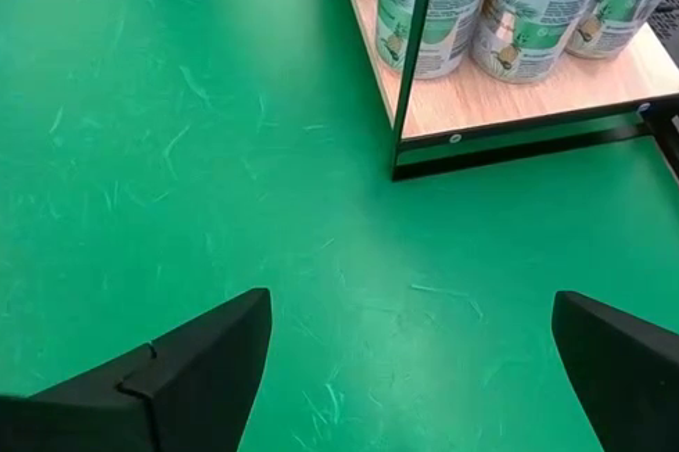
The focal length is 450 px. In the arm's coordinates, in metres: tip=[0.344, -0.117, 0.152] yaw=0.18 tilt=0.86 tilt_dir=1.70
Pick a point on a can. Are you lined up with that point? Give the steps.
Can: pixel (437, 58)
Spot straight below the gripper: (375, 402)
Error right in the picture ≈ 0.032 m
Error up in the picture ≈ 0.179 m
Picture right, in the arm's axes = (cos(yaw), sin(yaw)) = (cos(0.18), sin(0.18)) = (0.984, 0.179)
Picture up, in the arm's axes = (-sin(yaw), cos(yaw)) = (-0.179, 0.984)
Move = error right * picture right + error up * picture up = 0.032 * (0.984, 0.179) + 0.179 * (-0.179, 0.984) = (-0.001, 0.182) m
New position = tip + move = (0.344, -0.117) + (-0.001, 0.182) = (0.343, 0.065) m
Length of the move = sqrt((-0.001)^2 + 0.182^2) = 0.182 m
Lined up (within 0.02 m)? 0.182 >= 0.02, so no
